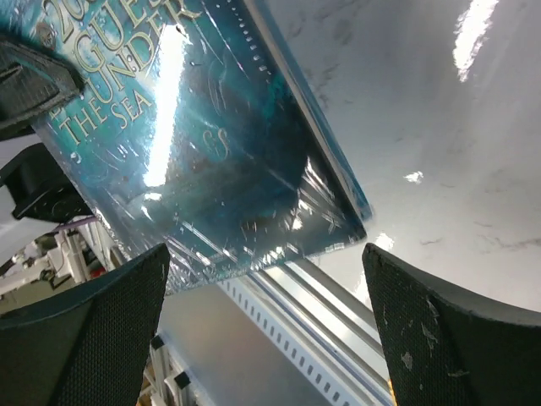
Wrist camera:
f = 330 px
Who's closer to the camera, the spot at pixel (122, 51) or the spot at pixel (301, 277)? The spot at pixel (122, 51).
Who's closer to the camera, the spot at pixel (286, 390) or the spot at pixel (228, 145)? The spot at pixel (228, 145).
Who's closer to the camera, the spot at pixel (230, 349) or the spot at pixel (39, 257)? The spot at pixel (230, 349).
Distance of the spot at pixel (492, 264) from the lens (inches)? 6.6 inches.
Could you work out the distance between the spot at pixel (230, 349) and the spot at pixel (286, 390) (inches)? 4.6 inches.
